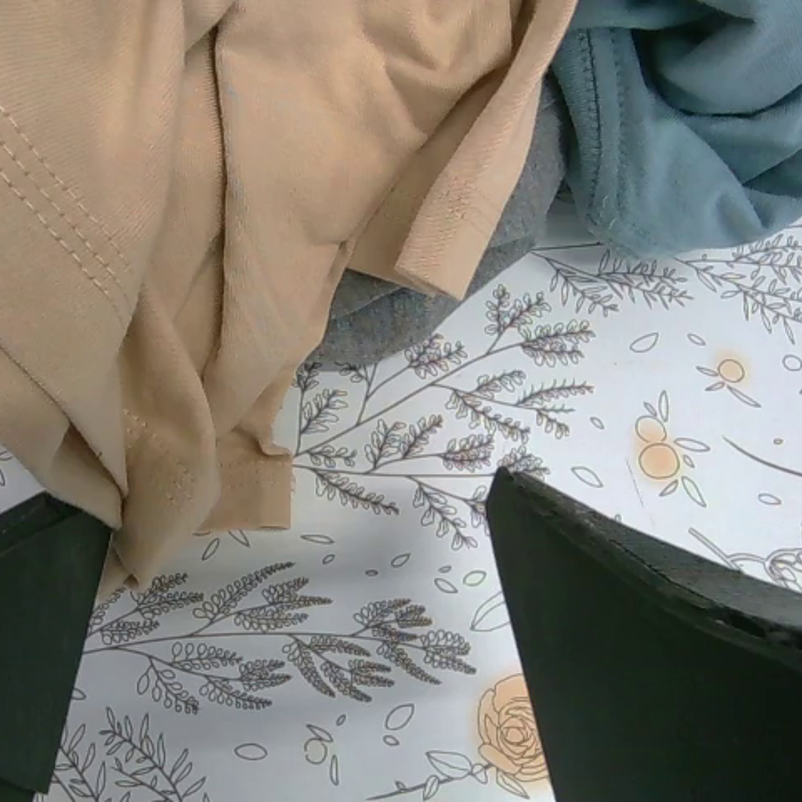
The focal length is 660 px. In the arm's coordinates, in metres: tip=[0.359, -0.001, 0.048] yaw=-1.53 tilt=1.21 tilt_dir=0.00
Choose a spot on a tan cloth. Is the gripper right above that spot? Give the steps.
Tan cloth: at (99, 208)
Where the gripper would land: (289, 512)
Offset right in the image ≈ -0.034 m
Offset up in the image ≈ 0.025 m
Image right, in the arm's axes = (cos(yaw), sin(yaw)) = (cos(-1.53), sin(-1.53)) = (0.041, -0.999)
Image up, in the arm's axes = (-sin(yaw), cos(yaw)) = (0.999, 0.041)
Move = offset right * image right + offset up * image up = -0.034 * (0.041, -0.999) + 0.025 * (0.999, 0.041) = (0.024, 0.035) m
New position = tip + move = (0.359, -0.001) + (0.024, 0.035) = (0.383, 0.034) m
Length of the move = sqrt(0.024^2 + 0.035^2) = 0.042 m
Lined up (within 0.02 m)? 0.042 >= 0.02, so no
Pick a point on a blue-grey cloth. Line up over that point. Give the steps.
Blue-grey cloth: at (700, 101)
Where the gripper would land: (289, 512)
Offset right in the image ≈ 0.101 m
Offset up in the image ≈ 0.096 m
Image right, in the arm's axes = (cos(yaw), sin(yaw)) = (cos(-1.53), sin(-1.53)) = (0.041, -0.999)
Image up, in the arm's axes = (-sin(yaw), cos(yaw)) = (0.999, 0.041)
Move = offset right * image right + offset up * image up = 0.101 * (0.041, -0.999) + 0.096 * (0.999, 0.041) = (0.100, -0.097) m
New position = tip + move = (0.359, -0.001) + (0.100, -0.097) = (0.459, -0.098) m
Length of the move = sqrt(0.100^2 + (-0.097)^2) = 0.139 m
Lined up before moving (within 0.02 m)? 0.139 >= 0.02, so no
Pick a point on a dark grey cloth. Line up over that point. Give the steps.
Dark grey cloth: at (378, 318)
Where the gripper would land: (289, 512)
Offset right in the image ≈ 0.023 m
Offset up in the image ≈ 0.051 m
Image right, in the arm's axes = (cos(yaw), sin(yaw)) = (cos(-1.53), sin(-1.53)) = (0.041, -0.999)
Image up, in the arm's axes = (-sin(yaw), cos(yaw)) = (0.999, 0.041)
Move = offset right * image right + offset up * image up = 0.023 * (0.041, -0.999) + 0.051 * (0.999, 0.041) = (0.052, -0.021) m
New position = tip + move = (0.359, -0.001) + (0.052, -0.021) = (0.411, -0.022) m
Length of the move = sqrt(0.052^2 + (-0.021)^2) = 0.056 m
Lined up before moving (within 0.02 m)? 0.056 >= 0.02, so no
